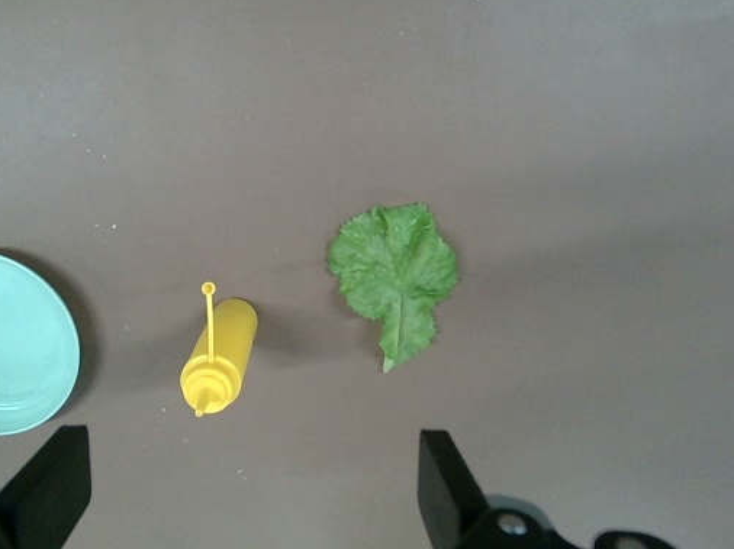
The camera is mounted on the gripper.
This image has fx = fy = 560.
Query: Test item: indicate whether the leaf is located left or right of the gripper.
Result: right
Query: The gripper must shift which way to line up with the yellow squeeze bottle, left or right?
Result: left
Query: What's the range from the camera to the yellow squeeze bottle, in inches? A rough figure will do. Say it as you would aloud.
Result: eleven inches
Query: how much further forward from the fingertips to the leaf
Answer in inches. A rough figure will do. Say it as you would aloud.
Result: fifteen inches
